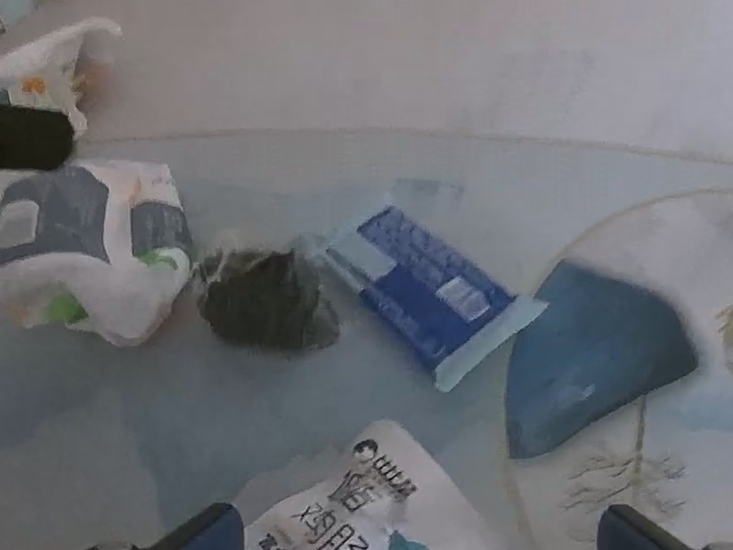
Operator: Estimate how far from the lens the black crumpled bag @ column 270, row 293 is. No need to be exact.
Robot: 239 mm.
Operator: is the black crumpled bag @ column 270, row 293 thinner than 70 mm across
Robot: Yep.
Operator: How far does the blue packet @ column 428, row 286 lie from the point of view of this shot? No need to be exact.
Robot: 251 mm.
